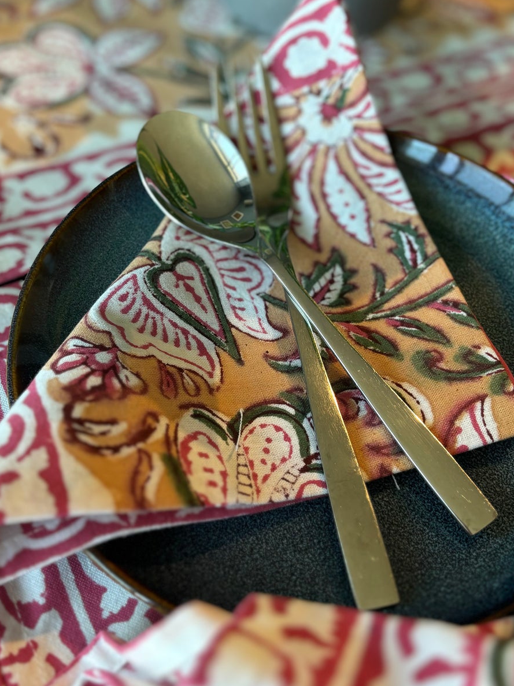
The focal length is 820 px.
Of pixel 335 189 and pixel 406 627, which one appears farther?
pixel 335 189

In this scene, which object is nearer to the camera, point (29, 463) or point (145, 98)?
point (29, 463)

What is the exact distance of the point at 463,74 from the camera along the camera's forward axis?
49 cm

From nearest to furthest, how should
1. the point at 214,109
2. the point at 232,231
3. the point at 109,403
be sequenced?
the point at 109,403 < the point at 232,231 < the point at 214,109

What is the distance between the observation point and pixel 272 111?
0.37 m

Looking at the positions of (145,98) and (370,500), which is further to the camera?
(145,98)

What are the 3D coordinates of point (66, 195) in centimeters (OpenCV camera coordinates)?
(-9, -7, 40)

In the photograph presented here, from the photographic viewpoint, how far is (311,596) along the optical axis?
25 cm

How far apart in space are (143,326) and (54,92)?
0.72 ft

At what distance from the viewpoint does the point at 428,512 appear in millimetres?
268

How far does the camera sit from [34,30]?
48 centimetres

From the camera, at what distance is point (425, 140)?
35 cm

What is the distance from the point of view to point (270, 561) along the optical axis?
25 centimetres

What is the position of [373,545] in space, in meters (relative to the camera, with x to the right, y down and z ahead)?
(0.04, 0.06, 0.25)

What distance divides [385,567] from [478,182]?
0.18 metres

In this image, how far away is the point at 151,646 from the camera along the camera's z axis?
212 mm

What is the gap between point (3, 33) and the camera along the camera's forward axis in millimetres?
475

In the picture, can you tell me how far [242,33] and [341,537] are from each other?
13.7 inches

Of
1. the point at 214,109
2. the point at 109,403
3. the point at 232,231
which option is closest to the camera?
the point at 109,403

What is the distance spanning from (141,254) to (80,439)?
9 centimetres

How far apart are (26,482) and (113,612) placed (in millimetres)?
67

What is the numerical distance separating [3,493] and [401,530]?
0.12 meters

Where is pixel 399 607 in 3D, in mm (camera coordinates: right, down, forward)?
(42, 78, 245)
